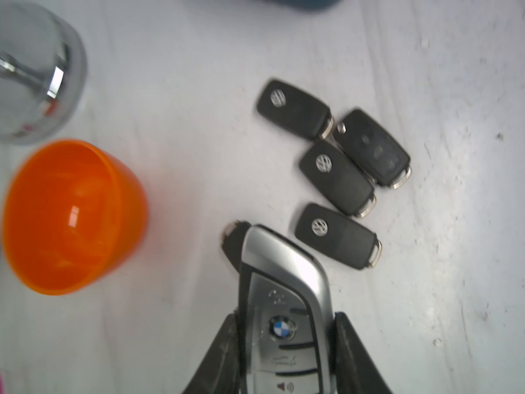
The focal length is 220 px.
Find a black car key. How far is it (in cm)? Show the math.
Pixel: (325, 166)
Opposite edges: (309, 150), (370, 210)
Size in pixels = sqrt((370 - 309)**2 + (210 - 150)**2) = 86 px
Physical size ~ 6.8 cm
Distance = focal length * physical size / size in pixels = 220 * 6.8 / 86 = 17.4 cm
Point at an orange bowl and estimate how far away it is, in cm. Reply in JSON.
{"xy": [76, 204], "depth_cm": 20.8}
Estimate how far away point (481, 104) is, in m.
0.180
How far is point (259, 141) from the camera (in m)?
0.206
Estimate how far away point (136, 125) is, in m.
0.227
